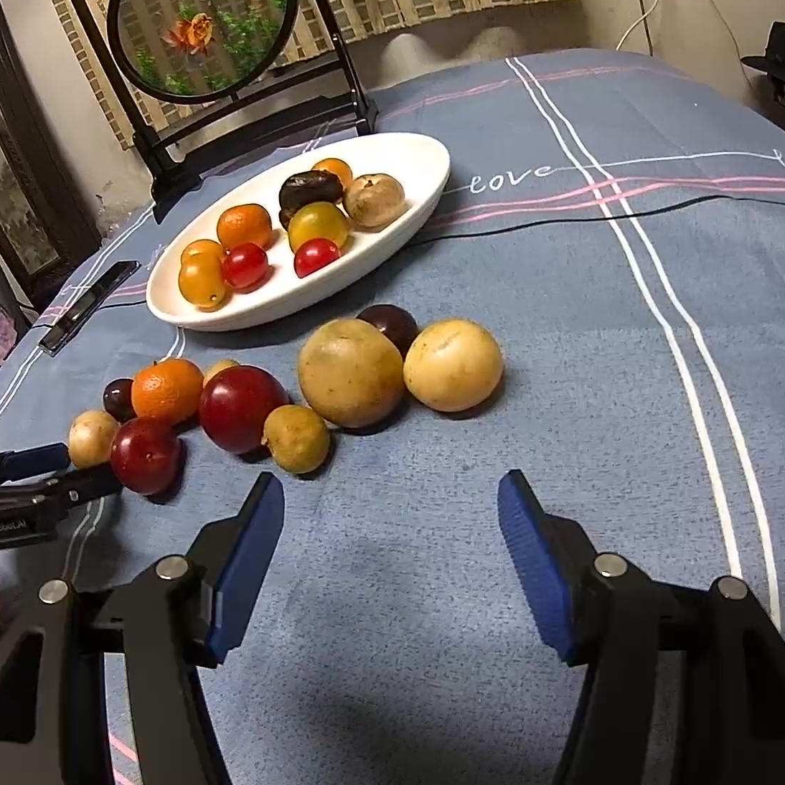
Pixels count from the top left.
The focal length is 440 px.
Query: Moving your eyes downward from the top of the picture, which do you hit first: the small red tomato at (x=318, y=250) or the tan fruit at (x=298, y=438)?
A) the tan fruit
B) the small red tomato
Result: B
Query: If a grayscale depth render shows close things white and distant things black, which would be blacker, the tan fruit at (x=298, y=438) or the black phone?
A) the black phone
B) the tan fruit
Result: A
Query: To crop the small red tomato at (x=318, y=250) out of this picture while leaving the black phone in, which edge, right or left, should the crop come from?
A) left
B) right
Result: B
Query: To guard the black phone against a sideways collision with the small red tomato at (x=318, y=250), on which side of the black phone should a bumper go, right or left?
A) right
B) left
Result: A
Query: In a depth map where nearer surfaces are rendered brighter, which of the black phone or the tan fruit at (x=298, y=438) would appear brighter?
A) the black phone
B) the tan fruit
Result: B
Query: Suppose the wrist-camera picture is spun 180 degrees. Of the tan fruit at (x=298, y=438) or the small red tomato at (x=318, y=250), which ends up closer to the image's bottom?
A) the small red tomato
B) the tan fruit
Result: A
